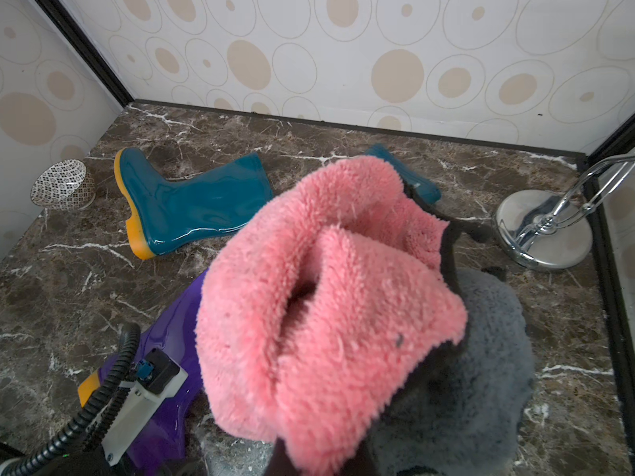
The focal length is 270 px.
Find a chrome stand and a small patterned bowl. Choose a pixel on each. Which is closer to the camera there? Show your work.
Chrome stand: pixel (544, 235), depth ~ 44.6 cm
Small patterned bowl: pixel (63, 189), depth ~ 59.6 cm
Compare the depths: 44.6 < 59.6
Closer to the camera: chrome stand
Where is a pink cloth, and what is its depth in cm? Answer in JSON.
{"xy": [378, 309], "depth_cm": 6.5}
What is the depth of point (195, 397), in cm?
40.7
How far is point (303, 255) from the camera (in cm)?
7.5
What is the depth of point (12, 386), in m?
0.445
